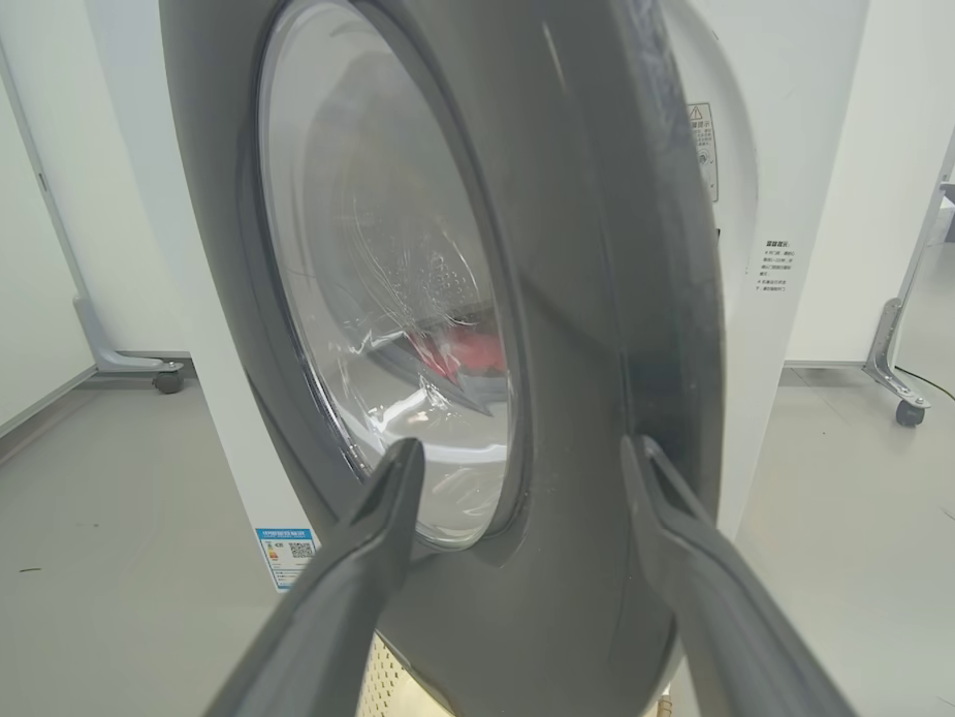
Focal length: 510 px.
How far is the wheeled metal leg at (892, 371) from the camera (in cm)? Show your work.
Physical size ≈ 22.4 cm
Edge pixels: (879, 322), (907, 426)
Size in the image = √((907 − 879)² + (426 − 322)²) = 108 px
Depth = focal length × physical size ÷ size in the image = 510 × 22.4 ÷ 108 = 105.8 cm
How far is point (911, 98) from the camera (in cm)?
85.7
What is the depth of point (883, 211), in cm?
95.6
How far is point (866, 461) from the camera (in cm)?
90.9
